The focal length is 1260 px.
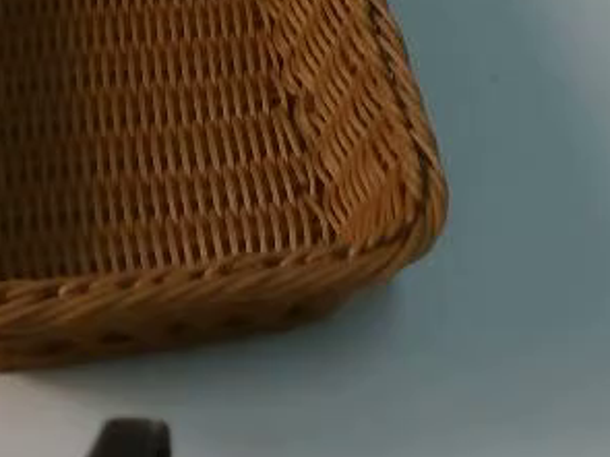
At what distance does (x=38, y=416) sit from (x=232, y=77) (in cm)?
16.8

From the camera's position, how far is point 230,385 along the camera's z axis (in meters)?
0.433

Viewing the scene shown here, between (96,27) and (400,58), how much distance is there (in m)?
0.155

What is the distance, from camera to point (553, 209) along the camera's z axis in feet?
1.602

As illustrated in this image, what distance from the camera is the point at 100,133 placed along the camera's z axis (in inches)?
19.46

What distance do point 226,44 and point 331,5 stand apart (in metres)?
0.066

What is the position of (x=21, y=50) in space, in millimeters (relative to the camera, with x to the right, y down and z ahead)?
(-119, -75, 522)

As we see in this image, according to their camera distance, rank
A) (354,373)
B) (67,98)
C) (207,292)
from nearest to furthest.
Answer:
(207,292) → (354,373) → (67,98)

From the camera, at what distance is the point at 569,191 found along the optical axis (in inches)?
19.47

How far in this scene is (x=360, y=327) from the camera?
0.451 metres

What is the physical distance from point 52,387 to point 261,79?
160 mm

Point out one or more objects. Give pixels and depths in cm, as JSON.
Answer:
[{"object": "basket", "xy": [120, 54], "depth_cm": 52.3}]

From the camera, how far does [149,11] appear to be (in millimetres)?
540

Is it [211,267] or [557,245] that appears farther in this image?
[557,245]

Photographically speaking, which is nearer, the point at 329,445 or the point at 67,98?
the point at 329,445

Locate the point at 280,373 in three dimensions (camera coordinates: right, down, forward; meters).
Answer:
(-0.009, 0.050, 0.438)

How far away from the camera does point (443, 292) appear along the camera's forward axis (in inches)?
18.18

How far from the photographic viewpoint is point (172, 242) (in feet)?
1.516
